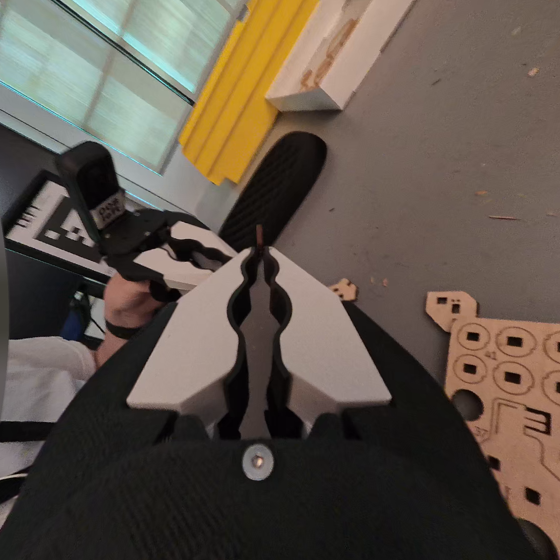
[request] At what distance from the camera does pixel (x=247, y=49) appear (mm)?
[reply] I'd estimate 357mm.
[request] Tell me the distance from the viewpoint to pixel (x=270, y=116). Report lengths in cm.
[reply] That's 41.2cm.
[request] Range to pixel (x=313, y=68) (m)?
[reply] The depth is 0.372m.
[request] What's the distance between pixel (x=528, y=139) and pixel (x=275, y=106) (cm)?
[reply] Looks like 36.1cm.
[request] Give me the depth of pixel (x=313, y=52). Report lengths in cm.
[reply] I'd estimate 38.8cm.
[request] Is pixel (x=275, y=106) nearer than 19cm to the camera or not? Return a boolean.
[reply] False
